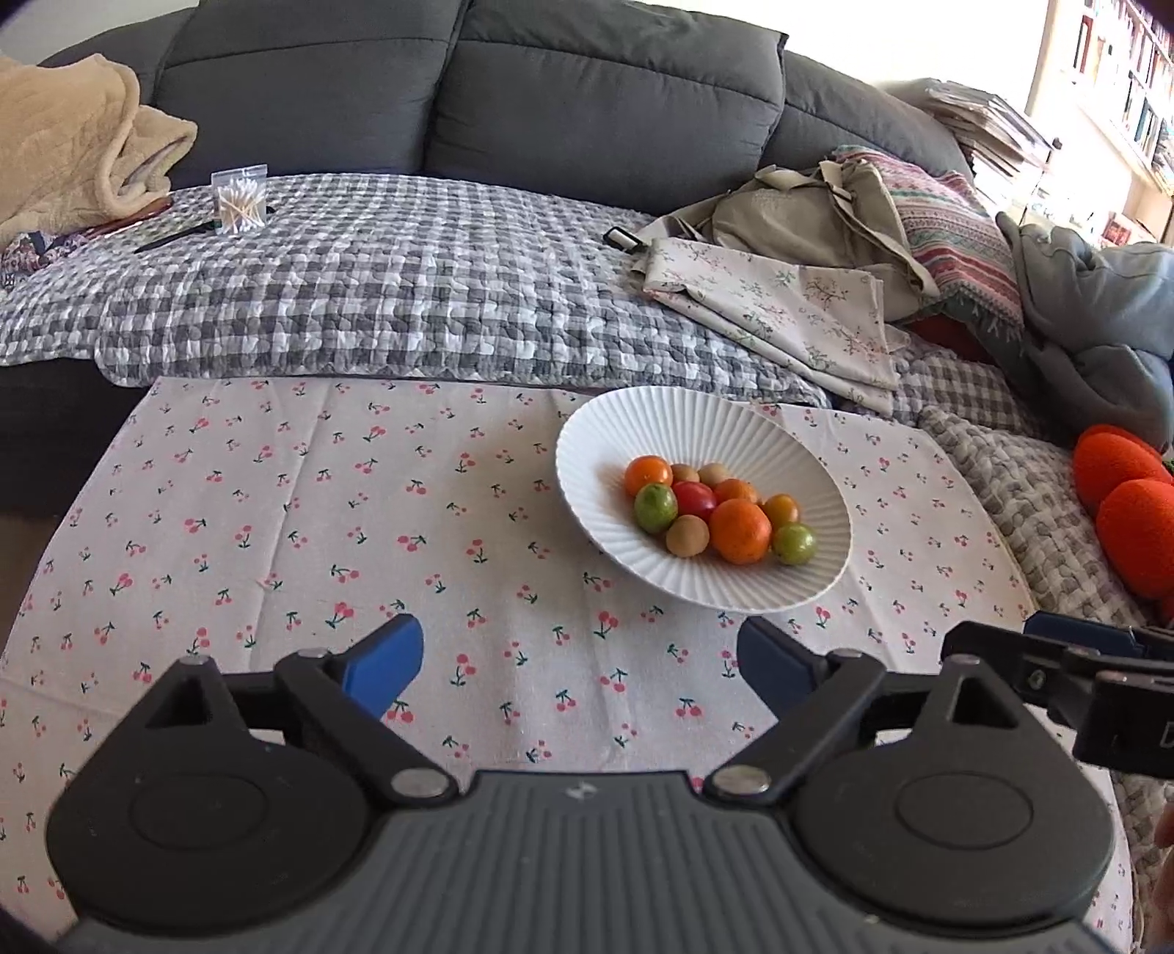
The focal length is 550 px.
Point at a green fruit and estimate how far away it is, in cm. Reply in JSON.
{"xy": [654, 505], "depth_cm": 34.0}
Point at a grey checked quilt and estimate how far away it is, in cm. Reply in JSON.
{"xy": [385, 276], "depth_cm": 45.2}
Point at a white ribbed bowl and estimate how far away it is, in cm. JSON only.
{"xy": [682, 425], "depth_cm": 43.0}
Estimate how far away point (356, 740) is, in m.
0.067
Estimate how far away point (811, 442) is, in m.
0.480
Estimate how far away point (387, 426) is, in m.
0.404
